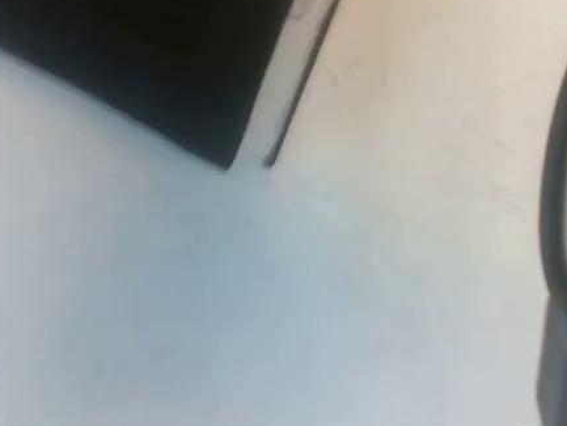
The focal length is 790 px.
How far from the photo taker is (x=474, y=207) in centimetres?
22.6

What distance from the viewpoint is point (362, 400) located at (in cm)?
24.2

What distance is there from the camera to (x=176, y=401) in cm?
27.2

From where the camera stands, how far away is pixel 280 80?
24.5cm

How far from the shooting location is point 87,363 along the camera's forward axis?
0.932 feet

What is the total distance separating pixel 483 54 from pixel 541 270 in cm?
6.3

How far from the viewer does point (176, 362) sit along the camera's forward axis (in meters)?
0.270

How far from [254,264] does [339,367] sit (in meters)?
0.042

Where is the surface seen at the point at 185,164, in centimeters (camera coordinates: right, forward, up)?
(-3.2, 26.0, 1.6)

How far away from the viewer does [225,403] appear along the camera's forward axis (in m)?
0.261

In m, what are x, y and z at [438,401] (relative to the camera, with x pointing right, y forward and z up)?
(0.045, 0.232, -0.056)

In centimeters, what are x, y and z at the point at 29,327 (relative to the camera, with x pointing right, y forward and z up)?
(-9.0, 29.1, -4.1)

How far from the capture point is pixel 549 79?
21.6 centimetres

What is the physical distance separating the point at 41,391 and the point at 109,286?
5.0 centimetres

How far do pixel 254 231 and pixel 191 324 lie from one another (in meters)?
0.038

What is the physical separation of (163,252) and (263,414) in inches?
2.47

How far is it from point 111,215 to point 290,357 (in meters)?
0.077

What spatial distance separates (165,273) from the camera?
10.55 inches
